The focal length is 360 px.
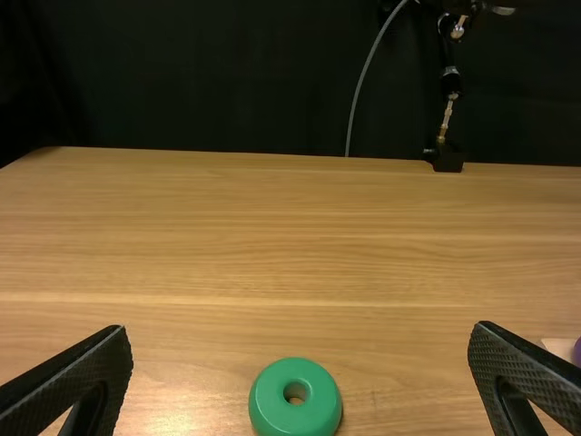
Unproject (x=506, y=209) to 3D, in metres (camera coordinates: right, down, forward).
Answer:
(0.289, -0.009, 0.479)

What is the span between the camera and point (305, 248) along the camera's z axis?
38.0cm

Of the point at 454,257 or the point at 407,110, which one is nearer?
the point at 454,257

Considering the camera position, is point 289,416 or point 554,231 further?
point 554,231

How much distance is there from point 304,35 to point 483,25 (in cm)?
32.4

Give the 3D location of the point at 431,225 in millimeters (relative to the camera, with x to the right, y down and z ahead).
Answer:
(168, 12, 432)

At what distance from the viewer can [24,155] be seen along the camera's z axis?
550 mm

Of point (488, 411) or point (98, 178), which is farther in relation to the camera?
point (98, 178)

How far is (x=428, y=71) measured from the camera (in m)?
0.63

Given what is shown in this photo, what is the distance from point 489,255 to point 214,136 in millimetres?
513

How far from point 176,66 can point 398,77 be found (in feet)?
1.30

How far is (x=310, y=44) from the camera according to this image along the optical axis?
2.008 feet

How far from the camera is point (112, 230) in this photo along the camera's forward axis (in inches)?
15.35

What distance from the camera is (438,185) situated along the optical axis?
53.1 cm

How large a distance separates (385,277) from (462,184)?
27.7 cm

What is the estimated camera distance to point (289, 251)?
37.5 centimetres

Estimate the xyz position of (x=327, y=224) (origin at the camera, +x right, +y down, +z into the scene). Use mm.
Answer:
(40, 10, 422)

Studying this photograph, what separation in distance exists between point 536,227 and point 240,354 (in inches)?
15.71

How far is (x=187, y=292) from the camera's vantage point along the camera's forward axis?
0.32m

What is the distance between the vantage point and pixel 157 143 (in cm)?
68.6

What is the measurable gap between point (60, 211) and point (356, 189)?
379 millimetres

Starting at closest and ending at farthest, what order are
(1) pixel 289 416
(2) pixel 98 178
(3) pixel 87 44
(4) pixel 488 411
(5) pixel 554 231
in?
(4) pixel 488 411 → (1) pixel 289 416 → (5) pixel 554 231 → (2) pixel 98 178 → (3) pixel 87 44

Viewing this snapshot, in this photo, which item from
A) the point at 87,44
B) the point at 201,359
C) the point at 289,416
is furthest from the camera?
the point at 87,44
